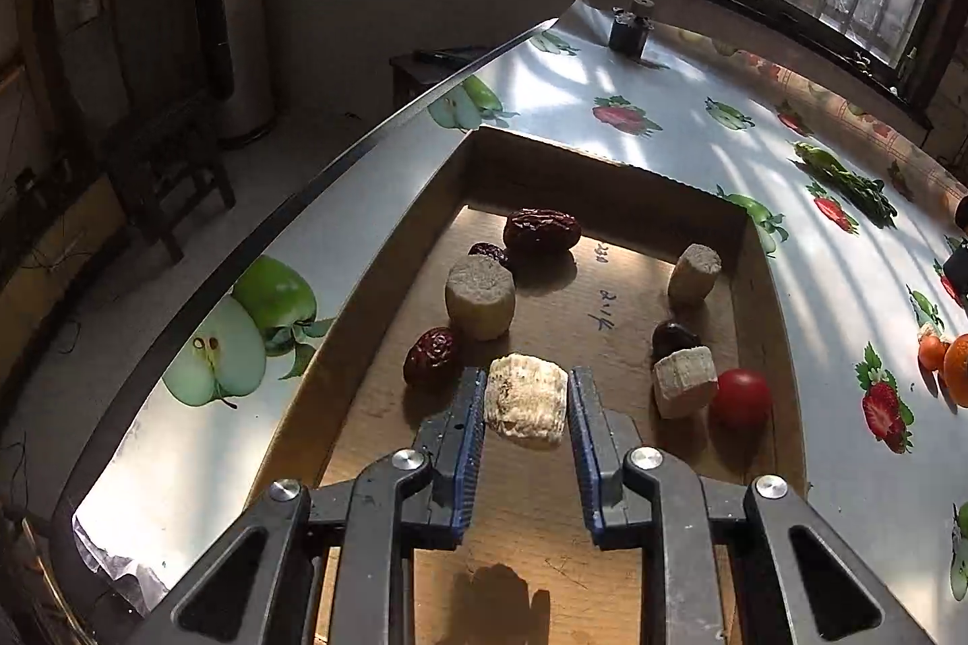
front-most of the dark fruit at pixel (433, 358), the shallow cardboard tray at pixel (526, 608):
The shallow cardboard tray.
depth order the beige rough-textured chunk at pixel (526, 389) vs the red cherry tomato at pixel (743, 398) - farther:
The red cherry tomato.
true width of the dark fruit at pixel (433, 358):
2.3 cm.
